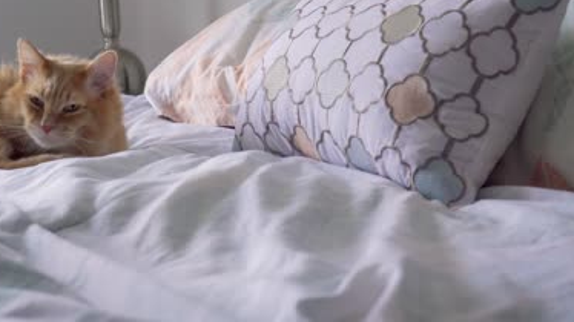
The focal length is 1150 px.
distance camera the patterned pillow at (405,82)
(Unit: m) Estimated at 1.52m.
